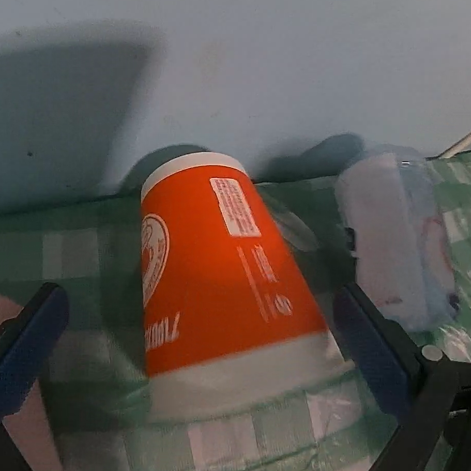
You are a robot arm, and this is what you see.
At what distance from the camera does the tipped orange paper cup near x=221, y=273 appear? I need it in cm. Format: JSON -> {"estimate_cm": 11.3}
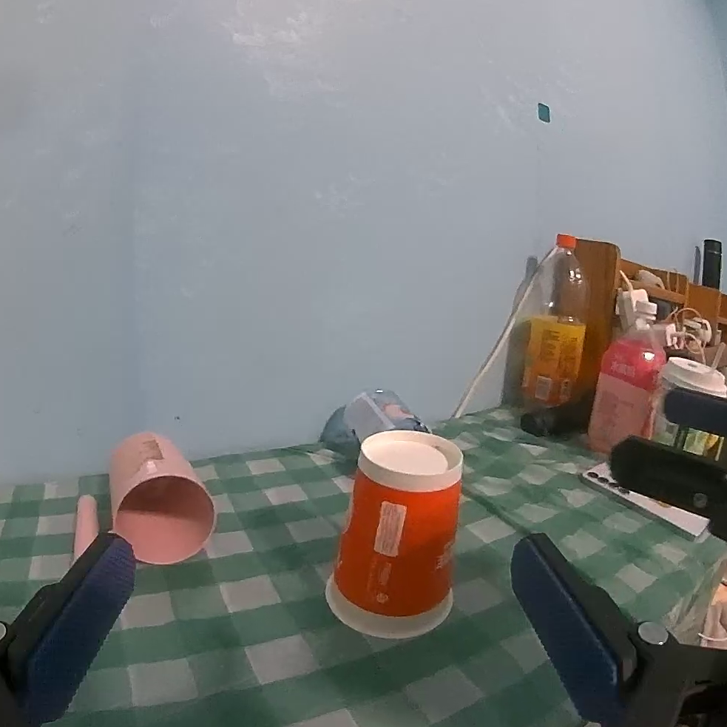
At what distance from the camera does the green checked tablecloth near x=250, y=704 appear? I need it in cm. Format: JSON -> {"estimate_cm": 19.5}
